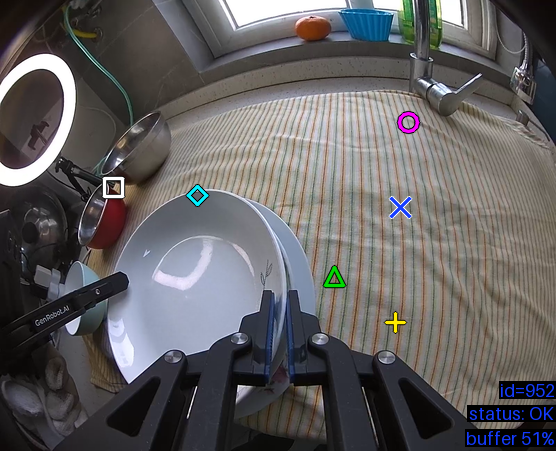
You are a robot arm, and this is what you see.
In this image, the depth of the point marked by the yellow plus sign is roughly 13.7 centimeters.
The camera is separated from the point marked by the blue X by 17.0 centimeters.
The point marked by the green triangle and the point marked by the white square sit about 47.5 centimeters from each other.
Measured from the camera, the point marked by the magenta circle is 20.4 centimeters away.
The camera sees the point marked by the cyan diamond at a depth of 17.4 centimeters.
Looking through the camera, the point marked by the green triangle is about 16.5 centimeters away.
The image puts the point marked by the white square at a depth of 35.9 centimeters.
